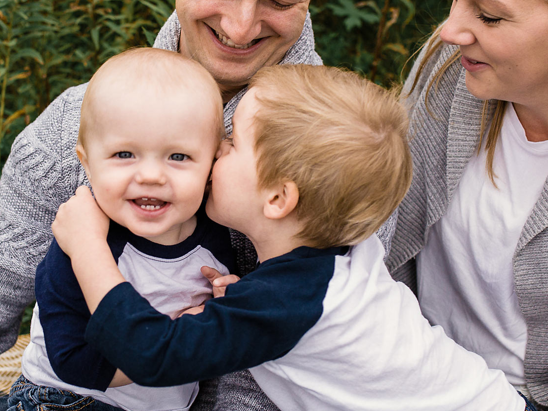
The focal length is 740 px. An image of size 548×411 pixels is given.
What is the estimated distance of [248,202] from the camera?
5.51 feet

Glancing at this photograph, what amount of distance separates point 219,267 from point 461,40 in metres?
0.85

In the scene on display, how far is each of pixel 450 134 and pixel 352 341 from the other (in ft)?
2.63

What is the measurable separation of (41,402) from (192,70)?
0.87m

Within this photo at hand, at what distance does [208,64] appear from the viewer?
1997mm

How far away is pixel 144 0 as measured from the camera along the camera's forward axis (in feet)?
9.34

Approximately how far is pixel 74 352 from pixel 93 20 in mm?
1723

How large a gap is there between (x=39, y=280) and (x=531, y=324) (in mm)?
1342

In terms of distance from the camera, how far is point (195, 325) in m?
1.52

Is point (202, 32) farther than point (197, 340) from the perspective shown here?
Yes

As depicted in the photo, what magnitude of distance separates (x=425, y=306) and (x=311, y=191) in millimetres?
907

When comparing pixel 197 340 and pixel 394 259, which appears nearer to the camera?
pixel 197 340

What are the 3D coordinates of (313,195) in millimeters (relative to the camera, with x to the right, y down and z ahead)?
(87, -23, 1629)

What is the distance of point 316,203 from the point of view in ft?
5.37

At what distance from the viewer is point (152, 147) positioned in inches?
62.6

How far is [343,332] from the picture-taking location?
164cm

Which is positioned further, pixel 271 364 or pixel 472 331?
pixel 472 331

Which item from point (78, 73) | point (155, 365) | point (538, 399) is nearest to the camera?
point (155, 365)

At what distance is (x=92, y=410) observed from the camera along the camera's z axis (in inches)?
70.0

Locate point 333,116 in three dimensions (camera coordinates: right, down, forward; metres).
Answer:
(0.13, -0.20, 1.62)

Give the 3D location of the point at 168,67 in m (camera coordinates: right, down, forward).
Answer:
(-0.24, -0.31, 1.63)

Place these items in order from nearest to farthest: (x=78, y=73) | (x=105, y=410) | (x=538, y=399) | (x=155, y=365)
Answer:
1. (x=155, y=365)
2. (x=105, y=410)
3. (x=538, y=399)
4. (x=78, y=73)

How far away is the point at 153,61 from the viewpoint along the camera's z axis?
163 centimetres
